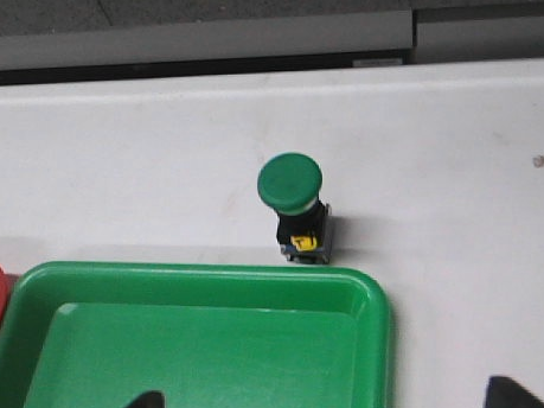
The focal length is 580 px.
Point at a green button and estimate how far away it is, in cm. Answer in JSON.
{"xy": [292, 176], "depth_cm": 33.5}
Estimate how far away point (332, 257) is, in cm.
39.4
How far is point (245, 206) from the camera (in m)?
0.424
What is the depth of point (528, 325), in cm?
35.5
